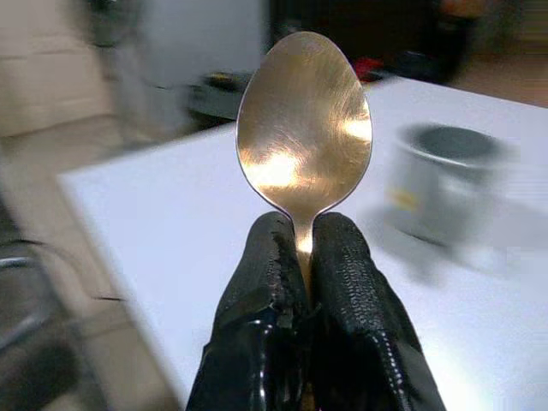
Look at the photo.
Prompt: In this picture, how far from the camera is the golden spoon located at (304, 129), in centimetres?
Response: 11.6

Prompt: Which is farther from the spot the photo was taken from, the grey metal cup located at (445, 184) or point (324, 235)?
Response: grey metal cup located at (445, 184)

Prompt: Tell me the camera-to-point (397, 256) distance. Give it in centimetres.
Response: 32.1

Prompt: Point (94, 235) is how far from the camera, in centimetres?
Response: 34.7

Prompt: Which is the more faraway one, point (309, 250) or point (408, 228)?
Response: point (408, 228)

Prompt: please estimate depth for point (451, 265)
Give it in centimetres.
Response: 30.9

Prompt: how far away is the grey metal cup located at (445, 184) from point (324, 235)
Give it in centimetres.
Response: 23.1

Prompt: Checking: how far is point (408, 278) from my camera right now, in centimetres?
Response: 30.0

